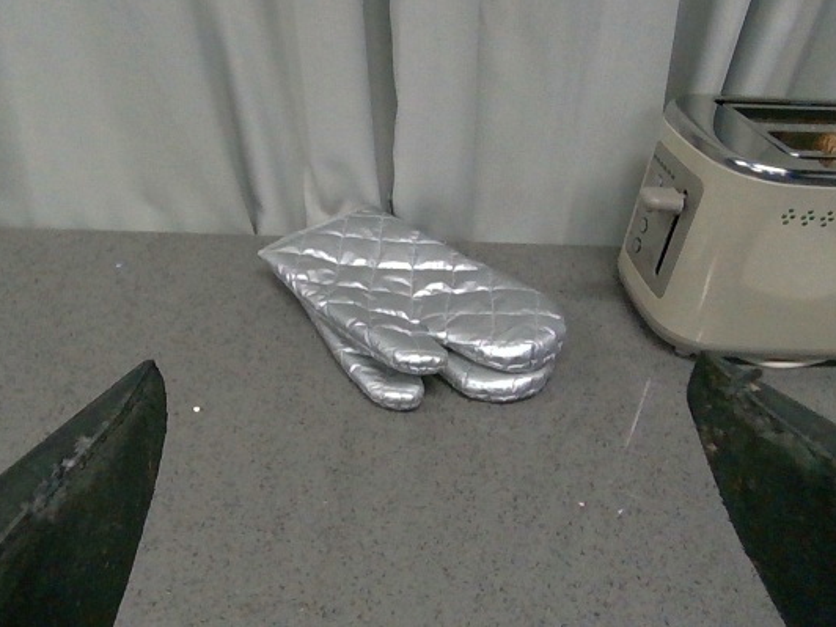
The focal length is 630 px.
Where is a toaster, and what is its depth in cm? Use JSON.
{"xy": [740, 261], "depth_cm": 46.7}
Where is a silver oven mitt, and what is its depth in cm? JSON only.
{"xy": [390, 289], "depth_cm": 55.4}
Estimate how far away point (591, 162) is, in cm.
63.2
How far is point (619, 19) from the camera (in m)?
0.549
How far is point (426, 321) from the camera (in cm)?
51.3
